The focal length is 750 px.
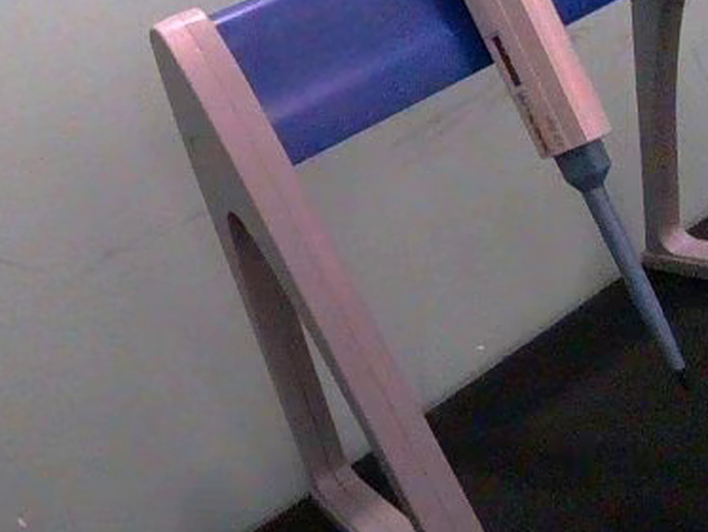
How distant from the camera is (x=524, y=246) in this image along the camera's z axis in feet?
1.556

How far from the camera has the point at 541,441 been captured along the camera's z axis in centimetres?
37.7

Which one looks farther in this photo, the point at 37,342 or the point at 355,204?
the point at 355,204

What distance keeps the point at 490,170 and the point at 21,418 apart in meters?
0.295

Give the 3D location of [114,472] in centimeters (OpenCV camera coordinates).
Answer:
(-12.7, 10.9, 39.5)

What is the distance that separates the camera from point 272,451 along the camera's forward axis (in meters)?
0.432

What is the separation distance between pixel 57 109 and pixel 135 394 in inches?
6.01

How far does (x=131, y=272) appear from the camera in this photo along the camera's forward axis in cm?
37.5

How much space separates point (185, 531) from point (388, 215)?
208mm

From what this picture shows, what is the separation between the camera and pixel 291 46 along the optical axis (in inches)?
7.80

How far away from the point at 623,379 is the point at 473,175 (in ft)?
0.448

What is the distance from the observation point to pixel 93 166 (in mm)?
355

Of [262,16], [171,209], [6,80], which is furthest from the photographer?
[171,209]

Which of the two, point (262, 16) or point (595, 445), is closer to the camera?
point (262, 16)

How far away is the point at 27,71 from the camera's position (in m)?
0.333

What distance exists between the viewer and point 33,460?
14.78 inches

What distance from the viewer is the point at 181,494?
1.358 ft

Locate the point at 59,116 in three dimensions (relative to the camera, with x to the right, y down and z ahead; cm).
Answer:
(-14.2, -7.2, 34.4)

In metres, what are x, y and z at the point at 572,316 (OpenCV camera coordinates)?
(0.128, 0.029, 0.469)

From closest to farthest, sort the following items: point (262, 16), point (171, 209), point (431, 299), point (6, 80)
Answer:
point (262, 16) → point (6, 80) → point (171, 209) → point (431, 299)

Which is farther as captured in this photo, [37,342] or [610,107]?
[610,107]

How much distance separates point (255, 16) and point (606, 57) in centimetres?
34.1

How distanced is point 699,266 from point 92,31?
34.3 centimetres
